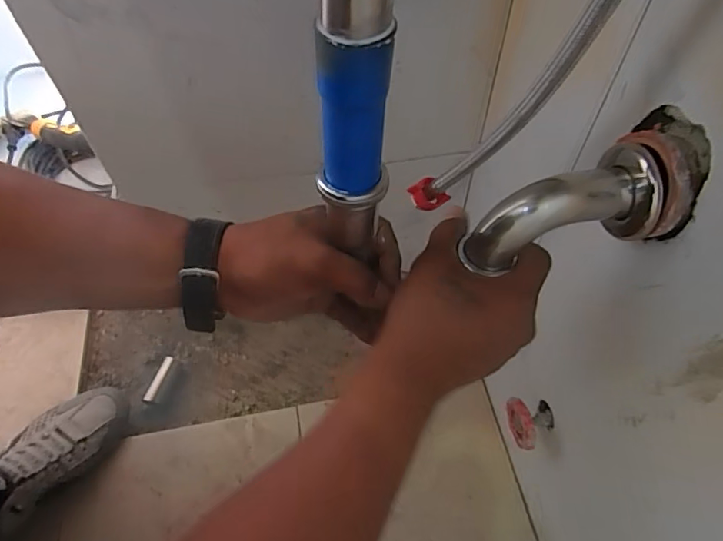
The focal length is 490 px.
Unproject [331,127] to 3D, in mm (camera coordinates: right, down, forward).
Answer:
(-15, -73, 250)

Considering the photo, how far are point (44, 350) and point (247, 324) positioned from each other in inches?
11.62

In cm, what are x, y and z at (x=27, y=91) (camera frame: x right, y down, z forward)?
(-72.5, -39.0, 106.9)

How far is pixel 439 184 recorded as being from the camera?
40.8 cm

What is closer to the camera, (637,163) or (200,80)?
(637,163)

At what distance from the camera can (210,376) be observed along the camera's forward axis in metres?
0.735

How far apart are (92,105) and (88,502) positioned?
1.596 feet

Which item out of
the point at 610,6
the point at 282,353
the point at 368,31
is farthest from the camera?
the point at 282,353

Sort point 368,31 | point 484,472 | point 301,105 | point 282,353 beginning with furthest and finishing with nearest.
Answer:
1. point 282,353
2. point 484,472
3. point 301,105
4. point 368,31

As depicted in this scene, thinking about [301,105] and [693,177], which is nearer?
[693,177]

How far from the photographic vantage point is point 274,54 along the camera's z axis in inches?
16.94

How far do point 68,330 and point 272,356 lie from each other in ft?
1.025

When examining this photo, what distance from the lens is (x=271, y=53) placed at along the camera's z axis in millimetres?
428

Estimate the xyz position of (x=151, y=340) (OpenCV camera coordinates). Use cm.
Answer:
(-32.6, 10.9, 76.5)

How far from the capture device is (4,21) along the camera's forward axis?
1045mm

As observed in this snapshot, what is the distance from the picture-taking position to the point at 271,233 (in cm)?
31.2

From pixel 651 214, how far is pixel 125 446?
2.149ft

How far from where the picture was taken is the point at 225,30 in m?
0.407

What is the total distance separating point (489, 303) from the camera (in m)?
0.292

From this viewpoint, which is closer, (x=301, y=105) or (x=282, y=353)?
(x=301, y=105)

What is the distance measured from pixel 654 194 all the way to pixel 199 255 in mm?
273

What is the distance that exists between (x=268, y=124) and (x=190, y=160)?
0.312 feet

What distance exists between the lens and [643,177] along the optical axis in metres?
0.294
